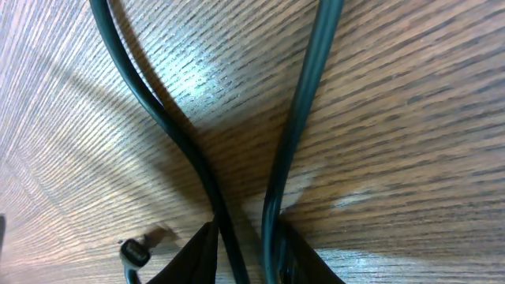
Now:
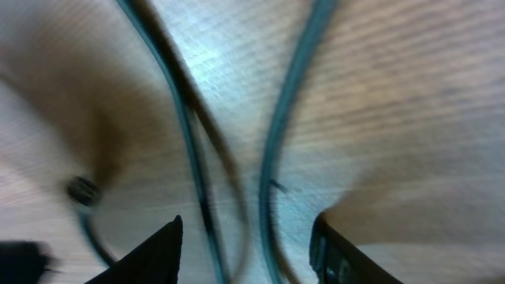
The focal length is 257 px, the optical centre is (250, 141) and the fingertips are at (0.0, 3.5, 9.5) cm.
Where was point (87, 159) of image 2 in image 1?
[143, 223]
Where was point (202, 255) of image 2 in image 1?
out of view
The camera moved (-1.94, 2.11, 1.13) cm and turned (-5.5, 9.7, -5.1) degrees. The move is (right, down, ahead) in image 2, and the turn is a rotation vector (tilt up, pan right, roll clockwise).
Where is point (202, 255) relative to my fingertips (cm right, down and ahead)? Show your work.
In image 1: out of view, so can't triangulate
Depth ≈ 12.8 cm
Right of the camera = (x − centre x) × depth / focal length = (202 − 250) × 12.8 / 257 = -2.4 cm
Down from the camera = (y − centre y) × depth / focal length = (255 − 141) × 12.8 / 257 = 5.7 cm
Offset = (right, down, depth) − fingertips = (-2.4, 5.7, 12.8) − (0.0, 3.5, 9.5) = (-2.4, 2.2, 3.3) cm
Is that point where the fingertips would close? no
